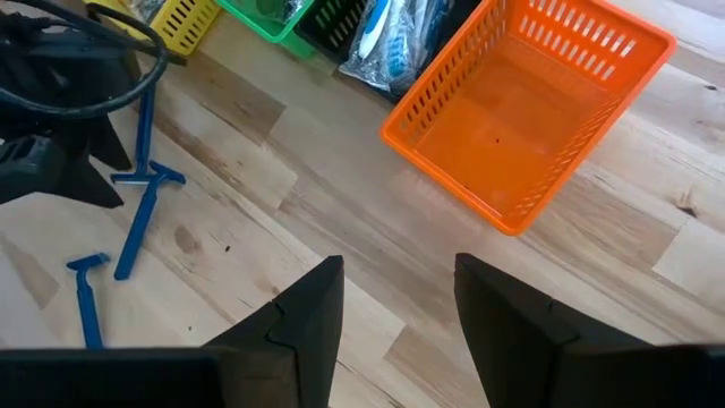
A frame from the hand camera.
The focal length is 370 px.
Compute the x-y correction (gripper frame, no approach) needed to point the gripper at the orange tray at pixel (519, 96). (in centimeters) Leave out the unit. Count left and down as positive. Answer: (-10.4, -3.5)
What's the camera depth reading for the orange tray? (in centimeters) Leave out the unit. Answer: 28.3
